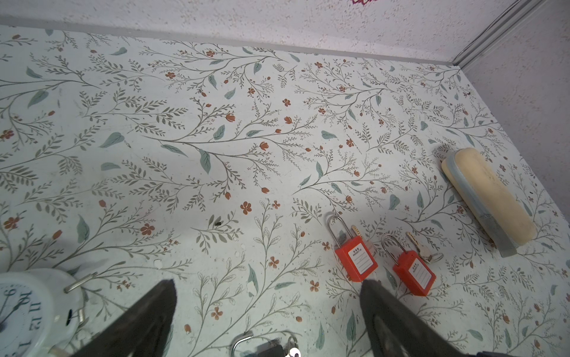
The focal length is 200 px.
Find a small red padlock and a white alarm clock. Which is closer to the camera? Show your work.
Small red padlock: pixel (410, 268), depth ≈ 29.0 cm
White alarm clock: pixel (40, 311), depth ≈ 17.3 cm
Compare the depths: 17.3 < 29.0
Closer: white alarm clock
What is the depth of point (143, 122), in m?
0.305
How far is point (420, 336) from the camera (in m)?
0.062
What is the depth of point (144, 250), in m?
0.241
